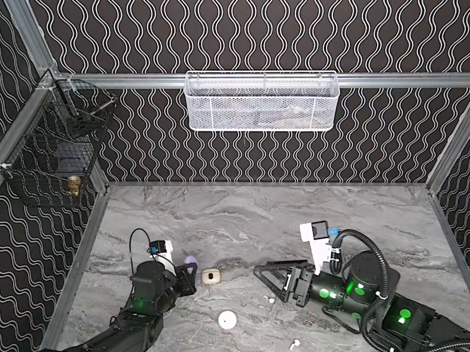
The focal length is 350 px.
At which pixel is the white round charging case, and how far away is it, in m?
(227, 319), 0.901 m
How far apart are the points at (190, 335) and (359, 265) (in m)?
0.543
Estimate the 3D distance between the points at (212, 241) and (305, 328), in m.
0.382
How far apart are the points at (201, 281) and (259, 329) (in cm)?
21.0
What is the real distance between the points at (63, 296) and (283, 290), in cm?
75.5
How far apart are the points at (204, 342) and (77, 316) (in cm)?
34.9
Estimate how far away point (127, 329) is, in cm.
60.9
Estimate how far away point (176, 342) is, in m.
0.879
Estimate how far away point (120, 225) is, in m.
1.129
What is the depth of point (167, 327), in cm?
90.8
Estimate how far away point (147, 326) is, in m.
0.648
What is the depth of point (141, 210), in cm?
115.8
